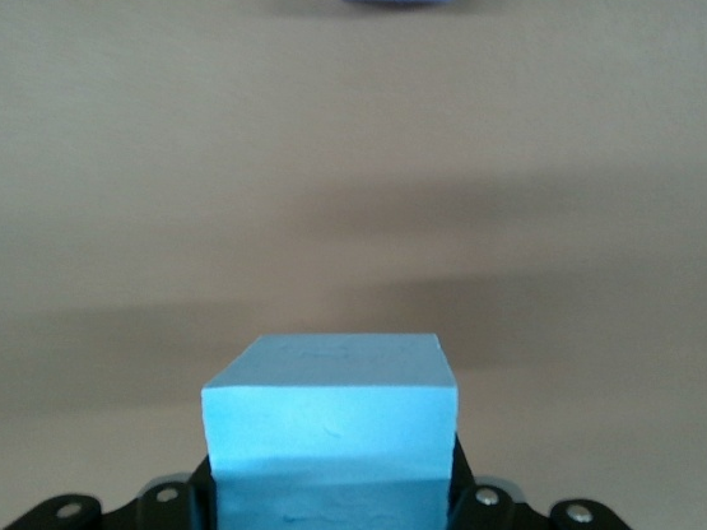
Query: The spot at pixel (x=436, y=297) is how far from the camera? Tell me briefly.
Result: Roughly 305 mm from the viewpoint.
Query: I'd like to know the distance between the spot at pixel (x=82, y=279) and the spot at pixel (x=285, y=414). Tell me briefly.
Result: Just about 223 mm.
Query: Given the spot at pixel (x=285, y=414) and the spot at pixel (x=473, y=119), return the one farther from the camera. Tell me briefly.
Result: The spot at pixel (x=473, y=119) is more distant.
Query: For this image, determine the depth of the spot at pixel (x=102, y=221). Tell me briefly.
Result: Looks like 279 mm.
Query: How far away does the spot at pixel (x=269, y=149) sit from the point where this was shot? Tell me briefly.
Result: Approximately 275 mm.
